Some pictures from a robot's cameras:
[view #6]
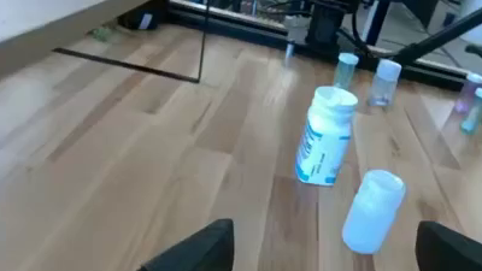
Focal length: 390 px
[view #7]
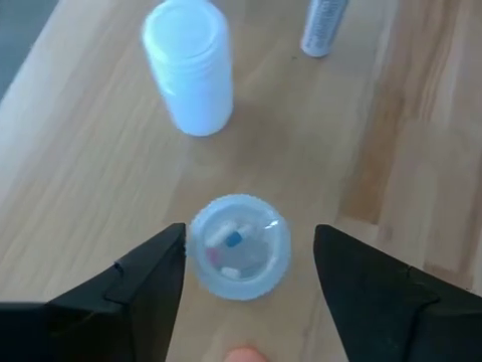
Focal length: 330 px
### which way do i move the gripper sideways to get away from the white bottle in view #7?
Left

